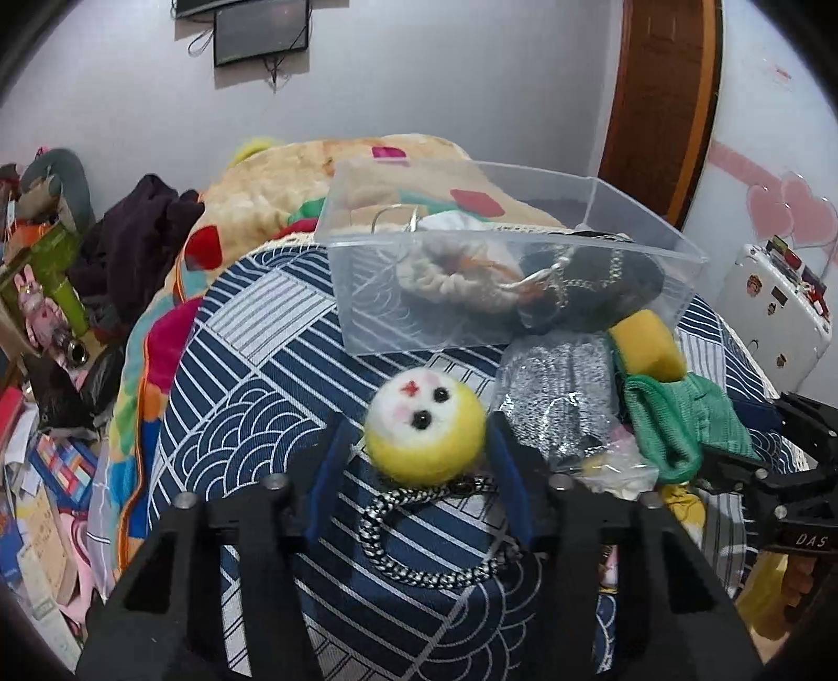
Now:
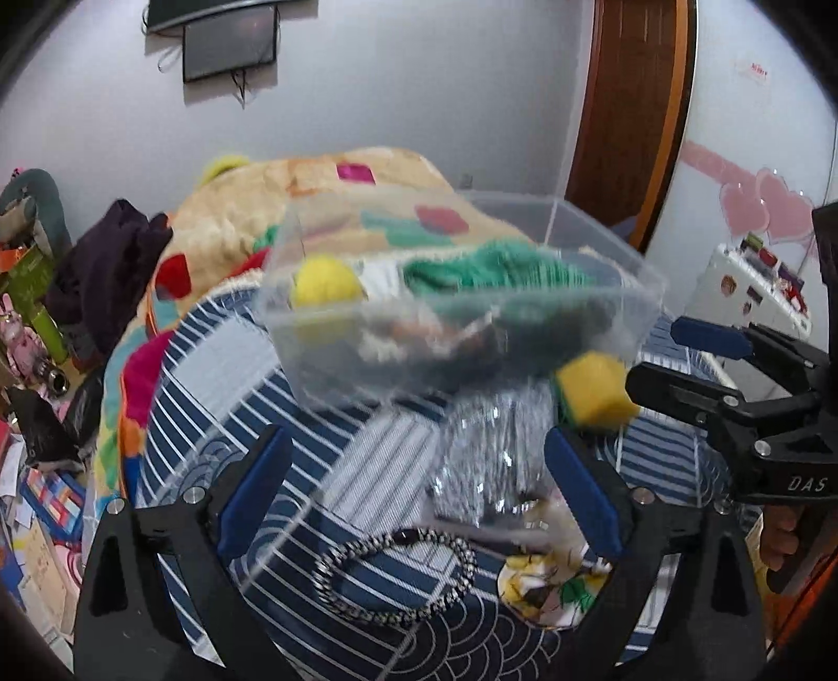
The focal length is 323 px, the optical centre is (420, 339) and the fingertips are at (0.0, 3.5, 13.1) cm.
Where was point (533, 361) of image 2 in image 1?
[583, 323]
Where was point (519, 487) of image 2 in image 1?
[583, 431]
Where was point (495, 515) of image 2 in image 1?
[559, 459]
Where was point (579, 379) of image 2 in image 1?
[633, 333]
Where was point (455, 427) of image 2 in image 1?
[513, 375]
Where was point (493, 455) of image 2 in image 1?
[555, 399]
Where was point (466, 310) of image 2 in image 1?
[536, 249]
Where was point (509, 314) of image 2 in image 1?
[577, 260]
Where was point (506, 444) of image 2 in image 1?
[567, 390]
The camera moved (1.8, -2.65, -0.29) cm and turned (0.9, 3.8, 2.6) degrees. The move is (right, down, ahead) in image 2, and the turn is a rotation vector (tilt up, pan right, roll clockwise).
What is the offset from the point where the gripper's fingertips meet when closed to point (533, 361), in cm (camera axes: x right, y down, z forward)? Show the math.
In image 1: (583, 323)
Lens distortion: too large to triangulate
Estimated depth ≈ 18.8 cm
Right of the camera ≈ 6.9 cm
Down from the camera ≈ 1.3 cm
From the fingertips = (right, down, depth) - fingertips = (6.9, 1.3, 18.8) - (0.0, 3.5, 13.1) = (6.9, -2.2, 5.7) cm
Would closing now pinch that exact spot? no
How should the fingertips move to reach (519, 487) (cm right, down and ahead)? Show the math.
In image 1: (583, 431)
Lens distortion: too large to triangulate
Estimated depth ≈ 12.0 cm
Right of the camera ≈ 4.2 cm
Down from the camera ≈ 6.2 cm
From the fingertips = (right, down, depth) - fingertips = (4.2, 6.2, 12.0) - (0.0, 3.5, 13.1) = (4.2, 2.7, -1.1) cm
Would closing now pinch that exact spot? no
